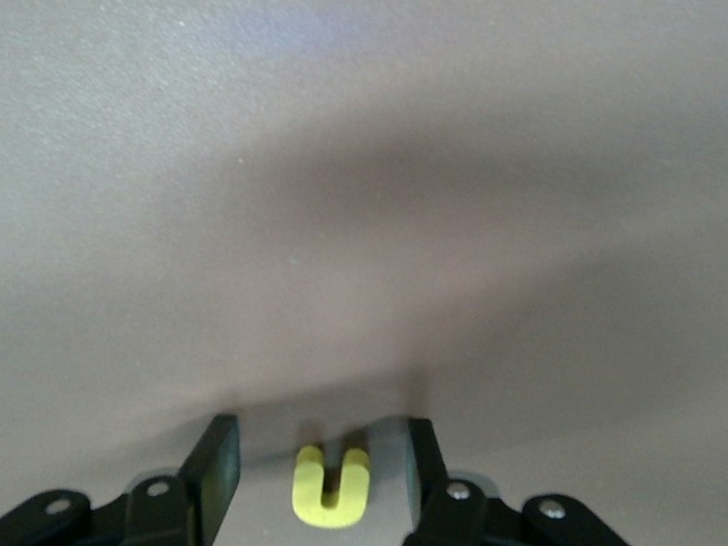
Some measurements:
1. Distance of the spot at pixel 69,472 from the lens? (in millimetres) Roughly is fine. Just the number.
162
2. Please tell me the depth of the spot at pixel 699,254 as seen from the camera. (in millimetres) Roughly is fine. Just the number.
148
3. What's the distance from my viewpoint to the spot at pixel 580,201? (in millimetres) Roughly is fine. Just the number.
143
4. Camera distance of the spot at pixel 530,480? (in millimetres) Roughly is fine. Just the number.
168
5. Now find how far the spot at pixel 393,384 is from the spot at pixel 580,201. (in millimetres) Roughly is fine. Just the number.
76
